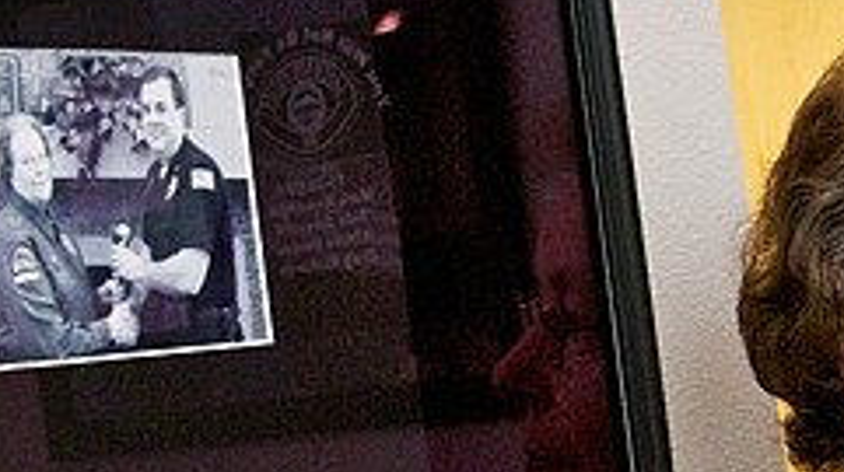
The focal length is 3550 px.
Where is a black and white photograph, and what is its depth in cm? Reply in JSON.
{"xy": [106, 204], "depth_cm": 113.2}
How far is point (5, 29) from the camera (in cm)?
110.9
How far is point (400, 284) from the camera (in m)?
1.243
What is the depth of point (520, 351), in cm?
129.1
